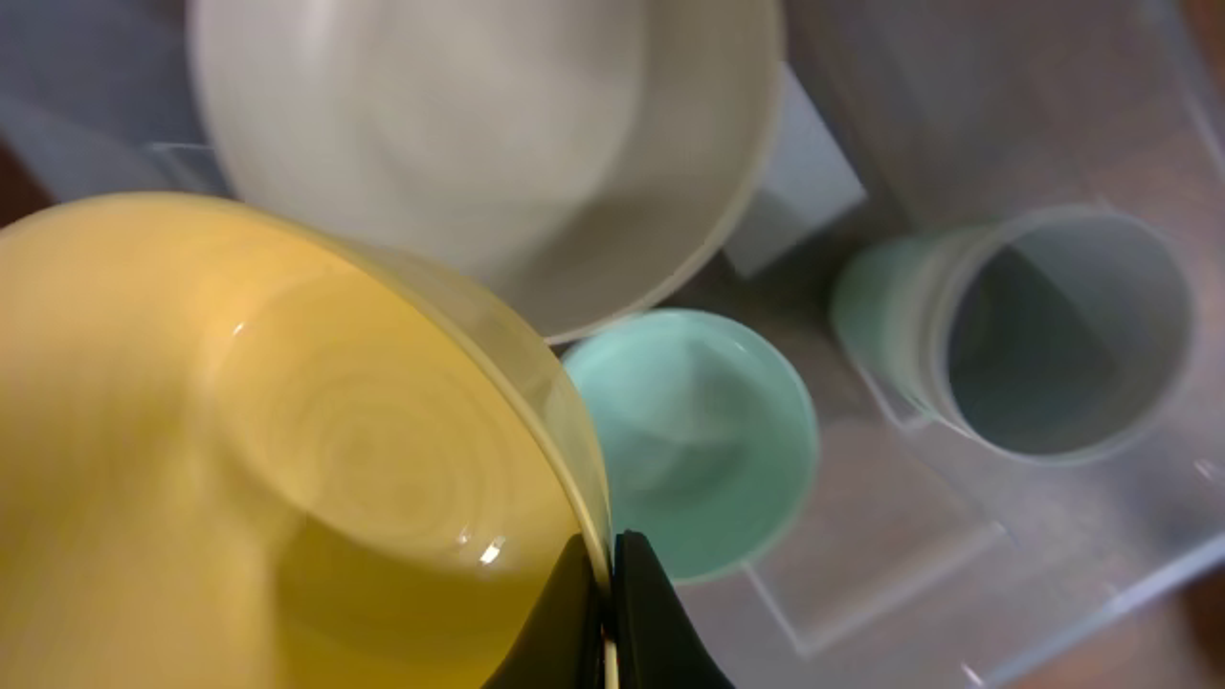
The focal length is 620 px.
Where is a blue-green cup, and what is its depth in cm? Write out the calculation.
Pixel: (695, 393)
Opposite edges: (666, 311), (741, 560)
Size in pixels = √((741 − 666)² + (560 − 311)²) = 260 px
Real size ≈ 11.5 cm
Depth = focal length × real size ÷ size in pixels = 620 × 11.5 ÷ 260 = 27.4 cm
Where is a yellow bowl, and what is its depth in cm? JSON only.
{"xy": [303, 487], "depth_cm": 14.6}
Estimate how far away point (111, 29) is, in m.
0.281
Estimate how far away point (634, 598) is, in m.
0.071
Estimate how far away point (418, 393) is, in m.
0.138
